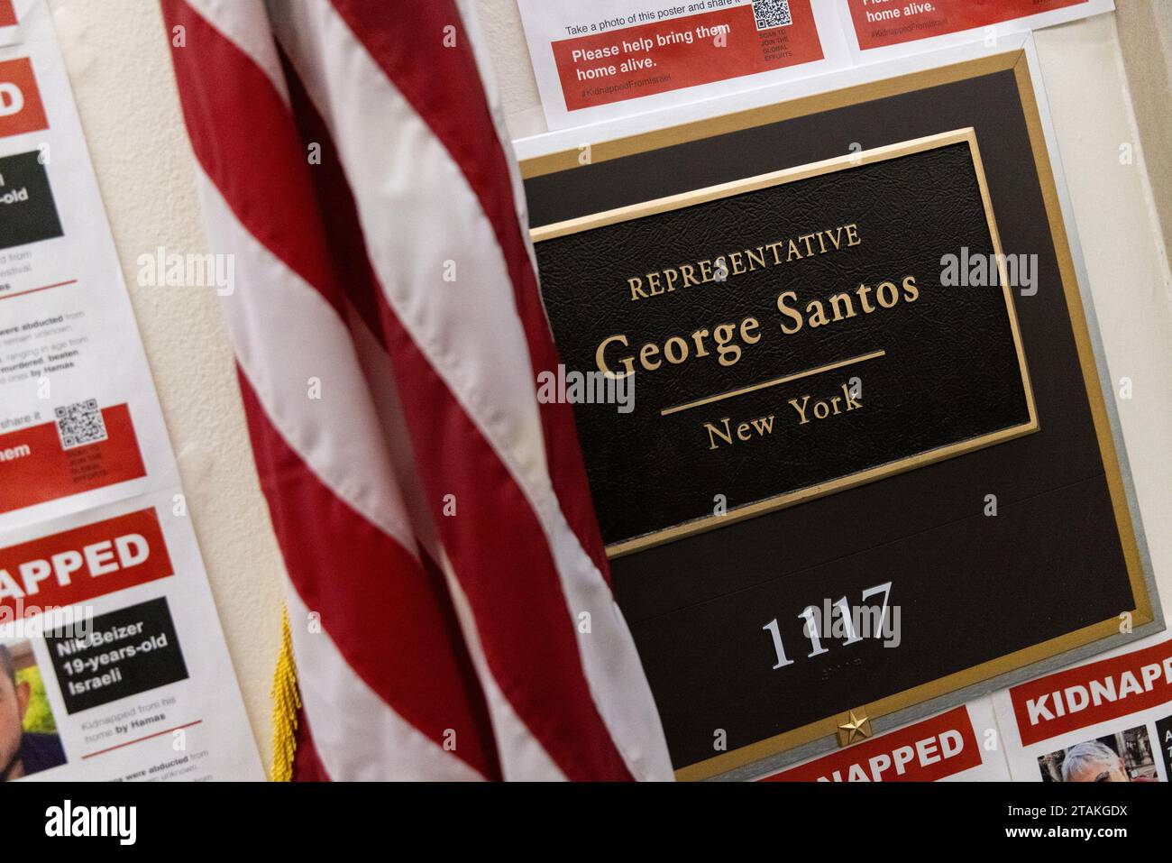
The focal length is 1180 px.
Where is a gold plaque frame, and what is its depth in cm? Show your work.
Pixel: (1077, 330)
Edges: (848, 89), (989, 675)
Size in pixels = √((989 - 848)² + (675 - 89)²) = 603 px
True size ≈ 33.7 cm
Depth = focal length × true size / size in pixels = 1180 × 33.7 / 603 = 65.9 cm
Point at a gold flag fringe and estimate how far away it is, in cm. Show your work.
Pixel: (285, 707)
Edges: (282, 781), (286, 610)
Size in pixels = √((286 - 282)² + (781 - 610)²) = 171 px
True size ≈ 7.9 cm
Depth = focal length × true size / size in pixels = 1180 × 7.9 / 171 = 54.5 cm
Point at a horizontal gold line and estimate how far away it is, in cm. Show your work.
Pixel: (773, 381)
Edges: (660, 414), (885, 351)
Size in pixels = √((885 - 660)² + (414 - 351)²) = 234 px
True size ≈ 12.6 cm
Depth = focal length × true size / size in pixels = 1180 × 12.6 / 234 = 63.5 cm
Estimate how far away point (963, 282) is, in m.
0.659
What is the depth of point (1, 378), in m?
0.552
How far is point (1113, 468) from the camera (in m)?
0.679
